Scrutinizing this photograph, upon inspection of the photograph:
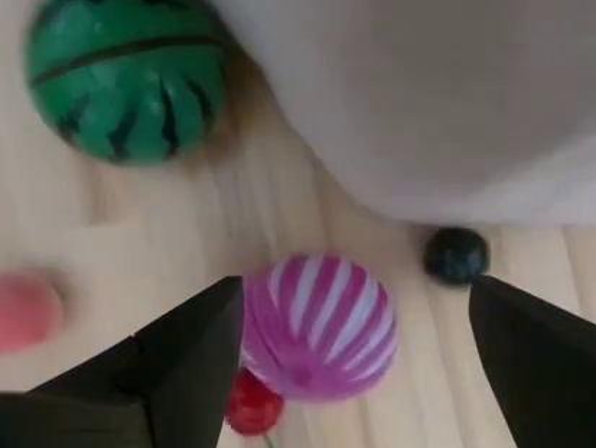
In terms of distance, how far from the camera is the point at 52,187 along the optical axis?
0.193 m

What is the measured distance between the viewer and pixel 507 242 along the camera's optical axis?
0.594ft

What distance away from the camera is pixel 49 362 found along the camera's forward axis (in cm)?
19.6

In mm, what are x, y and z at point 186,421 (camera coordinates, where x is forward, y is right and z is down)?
(74, -17, 30)

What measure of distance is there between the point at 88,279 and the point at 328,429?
0.374 ft

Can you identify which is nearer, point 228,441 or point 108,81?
point 108,81

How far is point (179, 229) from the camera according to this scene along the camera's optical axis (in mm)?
190

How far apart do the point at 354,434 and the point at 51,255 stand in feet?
0.466

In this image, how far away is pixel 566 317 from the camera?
8.3 centimetres

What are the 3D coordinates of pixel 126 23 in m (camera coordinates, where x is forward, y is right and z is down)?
(0.129, -0.047, -0.055)

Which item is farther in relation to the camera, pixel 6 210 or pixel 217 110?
pixel 6 210

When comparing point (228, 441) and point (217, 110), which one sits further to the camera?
point (228, 441)

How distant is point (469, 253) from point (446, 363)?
1.95 inches

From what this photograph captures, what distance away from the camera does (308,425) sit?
190 millimetres

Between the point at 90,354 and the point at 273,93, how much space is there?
5.07 inches

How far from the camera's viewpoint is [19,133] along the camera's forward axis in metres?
0.193

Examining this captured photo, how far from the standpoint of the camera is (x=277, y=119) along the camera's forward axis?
185 millimetres
